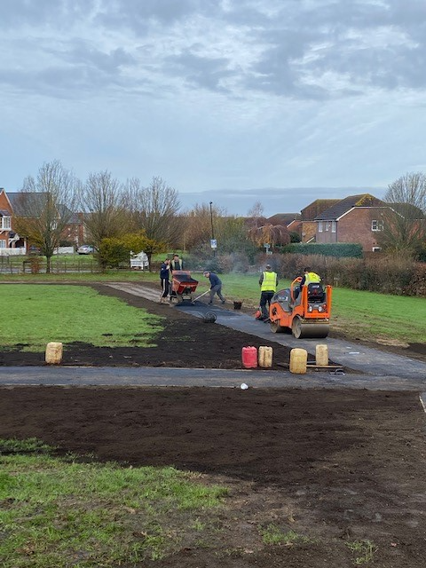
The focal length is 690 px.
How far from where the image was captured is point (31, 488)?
7.27 meters

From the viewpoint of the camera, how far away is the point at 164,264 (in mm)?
31188

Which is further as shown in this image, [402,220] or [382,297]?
[402,220]

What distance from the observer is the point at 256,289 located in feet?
142

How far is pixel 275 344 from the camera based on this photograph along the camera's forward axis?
64.6ft

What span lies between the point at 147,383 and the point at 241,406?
2835 mm

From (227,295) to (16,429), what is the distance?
2783 cm

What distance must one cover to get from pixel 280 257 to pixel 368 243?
88.3ft

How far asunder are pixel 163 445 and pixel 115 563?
3.57 m

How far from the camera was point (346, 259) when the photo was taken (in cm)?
4775

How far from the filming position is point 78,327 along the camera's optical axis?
22.9 meters

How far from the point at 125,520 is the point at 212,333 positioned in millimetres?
15538

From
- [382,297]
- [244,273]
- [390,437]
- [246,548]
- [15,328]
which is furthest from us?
[244,273]

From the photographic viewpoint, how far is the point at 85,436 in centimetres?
960

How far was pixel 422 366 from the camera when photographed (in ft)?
55.5

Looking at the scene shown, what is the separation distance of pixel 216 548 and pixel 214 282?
78.4 ft

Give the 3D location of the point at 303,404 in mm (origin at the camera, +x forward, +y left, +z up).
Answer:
(12219, -1592, -2125)

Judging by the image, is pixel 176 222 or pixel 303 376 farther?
pixel 176 222

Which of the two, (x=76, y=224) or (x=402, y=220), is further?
(x=76, y=224)

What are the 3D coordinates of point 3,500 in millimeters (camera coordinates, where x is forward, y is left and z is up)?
(6898, 2085, -2165)

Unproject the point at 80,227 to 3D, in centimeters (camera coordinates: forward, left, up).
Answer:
(7575, 1454, 617)

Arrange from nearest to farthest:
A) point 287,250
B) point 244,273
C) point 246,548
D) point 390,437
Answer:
point 246,548 → point 390,437 → point 244,273 → point 287,250

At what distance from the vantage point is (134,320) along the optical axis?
25094mm
